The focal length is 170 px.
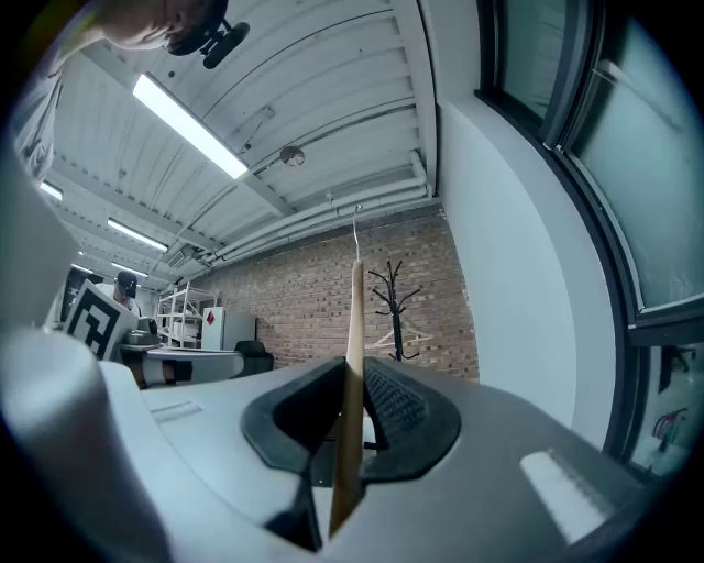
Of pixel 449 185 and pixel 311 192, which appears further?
pixel 311 192

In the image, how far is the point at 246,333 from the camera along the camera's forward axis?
1.905 meters

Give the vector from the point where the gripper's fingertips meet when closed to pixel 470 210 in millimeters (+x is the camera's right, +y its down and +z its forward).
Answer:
(862, -557, 927)

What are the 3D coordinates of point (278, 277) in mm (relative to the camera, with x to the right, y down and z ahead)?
(-1055, -13, 2194)

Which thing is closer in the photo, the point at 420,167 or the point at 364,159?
the point at 420,167

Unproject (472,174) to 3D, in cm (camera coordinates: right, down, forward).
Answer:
(77.4, -68.7, 84.9)

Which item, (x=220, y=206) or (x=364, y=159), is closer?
(x=364, y=159)

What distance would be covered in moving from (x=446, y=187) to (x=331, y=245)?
1.425 metres

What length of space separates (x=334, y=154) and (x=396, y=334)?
5.697ft

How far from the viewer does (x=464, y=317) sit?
130.1cm

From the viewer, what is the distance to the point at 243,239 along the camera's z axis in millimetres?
2067

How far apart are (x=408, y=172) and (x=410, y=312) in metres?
1.542

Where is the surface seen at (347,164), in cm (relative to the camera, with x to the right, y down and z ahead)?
(-8.0, -121.4, 156.0)

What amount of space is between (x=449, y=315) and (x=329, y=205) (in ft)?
5.165

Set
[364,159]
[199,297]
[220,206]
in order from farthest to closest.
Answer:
[199,297], [220,206], [364,159]

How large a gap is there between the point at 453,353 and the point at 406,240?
3.913 feet

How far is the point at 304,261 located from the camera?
6.916 ft

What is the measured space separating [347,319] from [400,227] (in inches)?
45.65

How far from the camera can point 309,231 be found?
2.044 m

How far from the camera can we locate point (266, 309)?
83.69 inches

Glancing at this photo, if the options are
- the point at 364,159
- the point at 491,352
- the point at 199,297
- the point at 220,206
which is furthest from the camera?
the point at 199,297

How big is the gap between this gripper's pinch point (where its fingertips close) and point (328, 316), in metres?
1.726

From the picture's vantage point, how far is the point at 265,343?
198.2 cm

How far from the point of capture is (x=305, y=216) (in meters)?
1.746

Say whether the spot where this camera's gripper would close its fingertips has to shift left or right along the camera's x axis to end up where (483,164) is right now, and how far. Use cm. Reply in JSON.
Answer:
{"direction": "right", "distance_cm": 73.9}

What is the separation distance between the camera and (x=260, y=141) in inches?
45.65

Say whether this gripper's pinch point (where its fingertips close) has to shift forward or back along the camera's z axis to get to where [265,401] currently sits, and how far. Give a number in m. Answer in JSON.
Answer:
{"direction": "back", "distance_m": 0.053}
